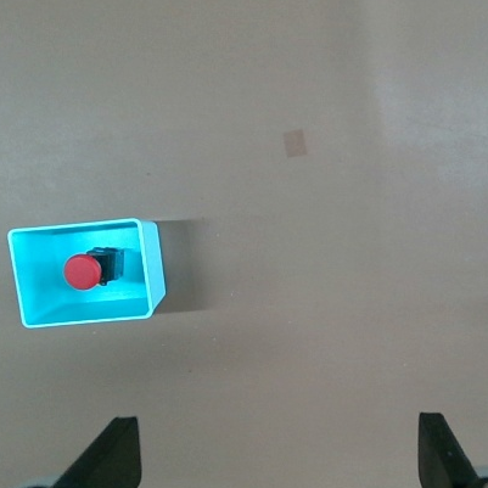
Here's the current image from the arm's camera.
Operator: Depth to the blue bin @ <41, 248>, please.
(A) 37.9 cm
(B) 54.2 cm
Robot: (B) 54.2 cm
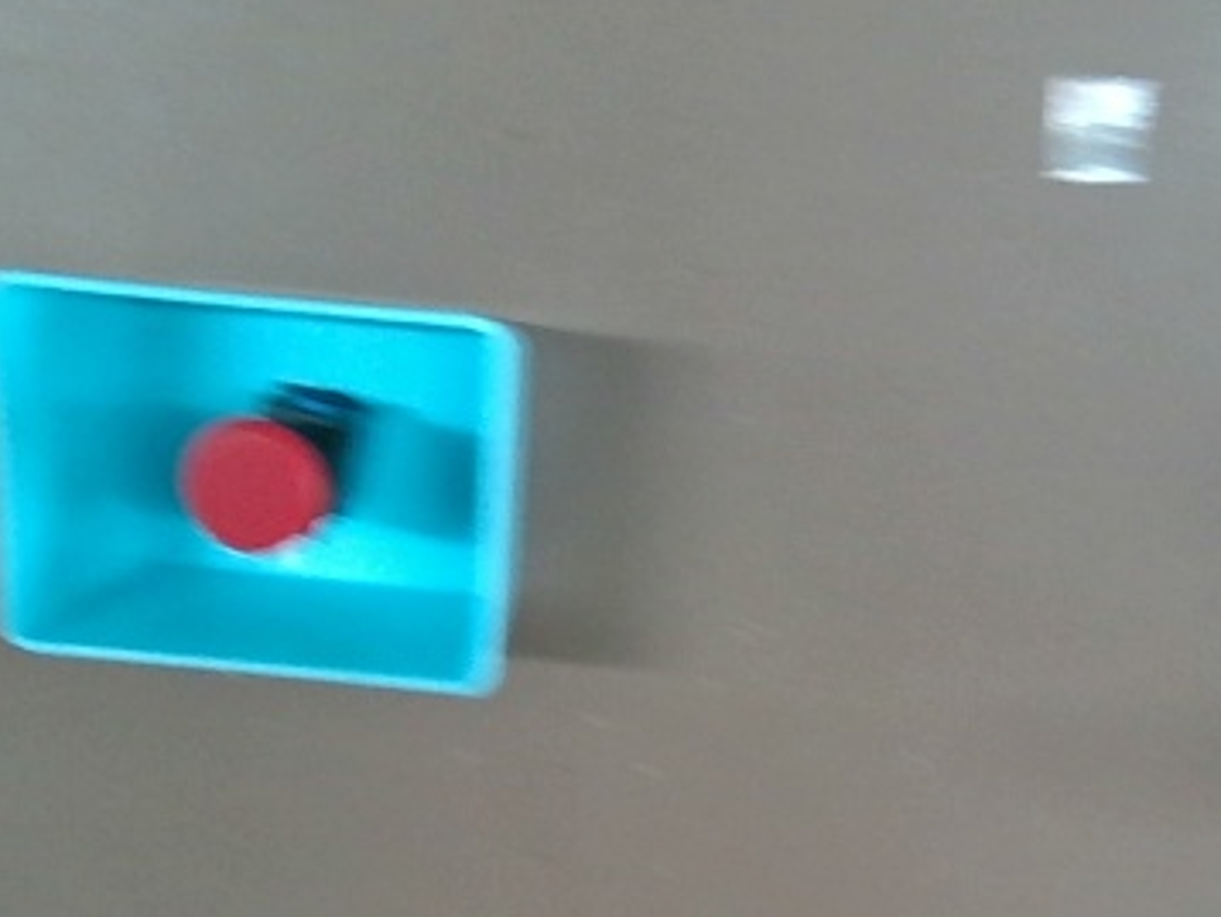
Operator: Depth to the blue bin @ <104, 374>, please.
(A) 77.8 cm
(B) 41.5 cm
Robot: (B) 41.5 cm
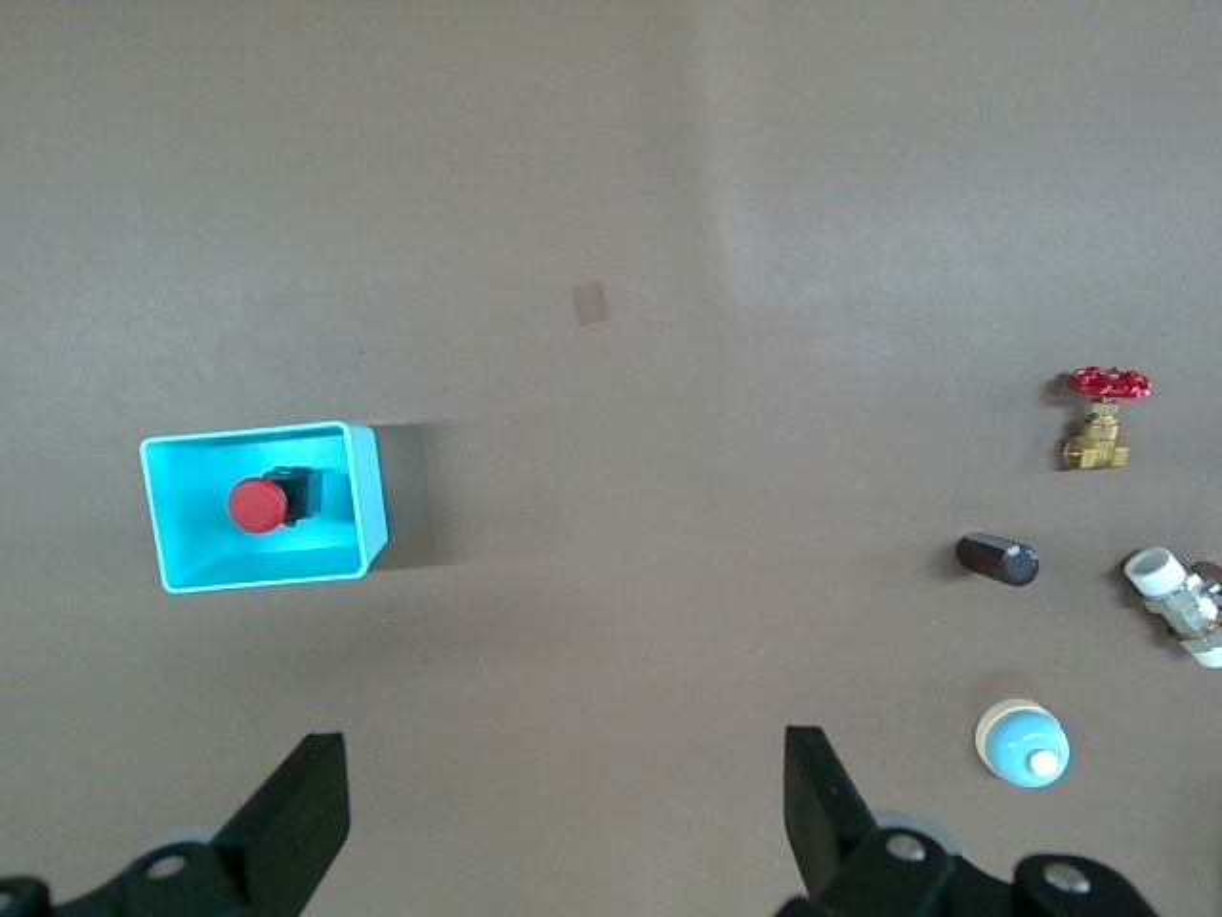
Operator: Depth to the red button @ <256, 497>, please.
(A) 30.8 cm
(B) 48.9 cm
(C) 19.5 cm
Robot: (B) 48.9 cm
